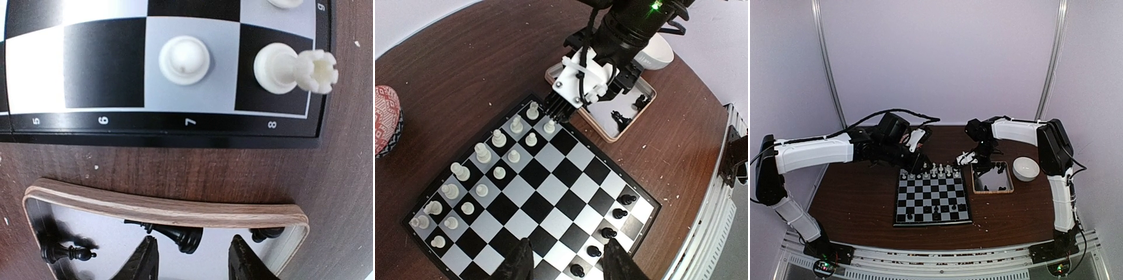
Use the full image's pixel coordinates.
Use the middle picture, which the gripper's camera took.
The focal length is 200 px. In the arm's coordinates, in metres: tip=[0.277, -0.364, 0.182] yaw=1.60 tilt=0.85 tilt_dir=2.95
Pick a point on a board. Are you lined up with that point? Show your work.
Board: at (550, 189)
Going straight down, the gripper lands at: (539, 232)
Error right in the picture ≈ 0.013 m
Error up in the picture ≈ 0.057 m
Picture right, in the arm's axes = (cos(yaw), sin(yaw)) = (cos(1.60), sin(1.60)) = (-0.029, 1.000)
Picture up, in the arm's axes = (-sin(yaw), cos(yaw)) = (-1.000, -0.029)
Move = error right × picture right + error up × picture up = 0.013 × (-0.029, 1.000) + 0.057 × (-1.000, -0.029) = (-0.057, 0.011) m
Target = tip + move = (0.277, -0.364) + (-0.057, 0.011) = (0.220, -0.353) m
Length of the move = √((-0.057)² + 0.011²) = 0.058 m
Lined up (within 0.02 m)? 0.058 ≥ 0.02, so no
